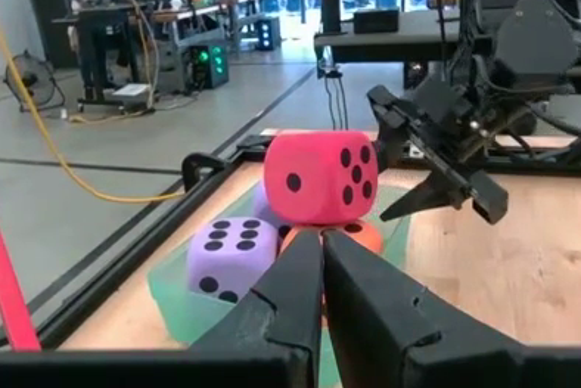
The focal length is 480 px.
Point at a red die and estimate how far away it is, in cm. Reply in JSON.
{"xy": [322, 171], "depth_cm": 40.1}
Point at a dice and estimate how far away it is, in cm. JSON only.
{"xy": [233, 247], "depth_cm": 41.2}
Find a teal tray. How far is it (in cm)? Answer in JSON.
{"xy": [193, 312], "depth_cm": 39.1}
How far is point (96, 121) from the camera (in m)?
4.136
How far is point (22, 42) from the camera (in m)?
5.052
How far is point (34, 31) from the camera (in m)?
5.107
